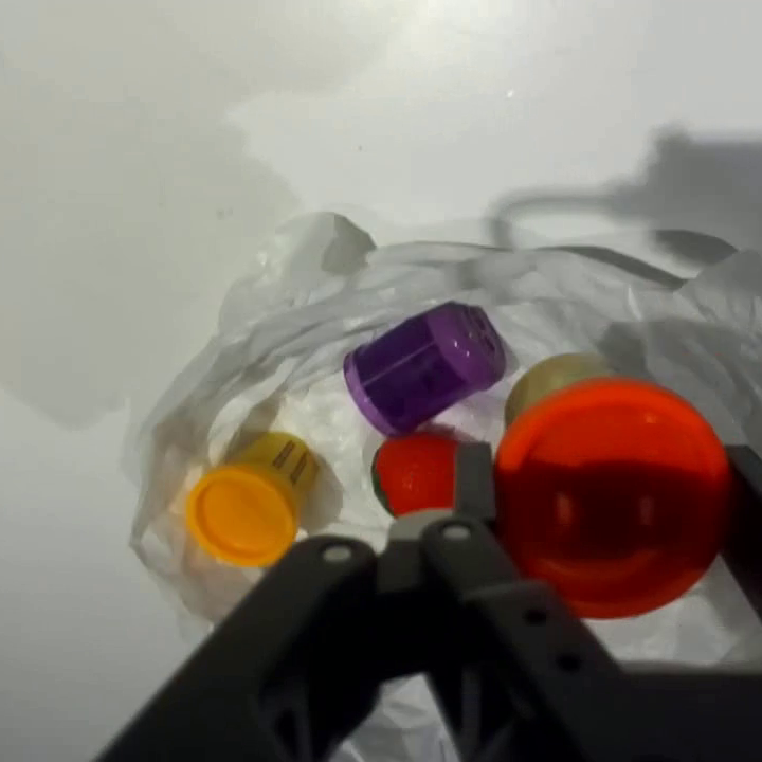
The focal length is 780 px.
The span of the purple cup along its longest direction is 6.7cm.
The purple cup has a width of 4.0cm.
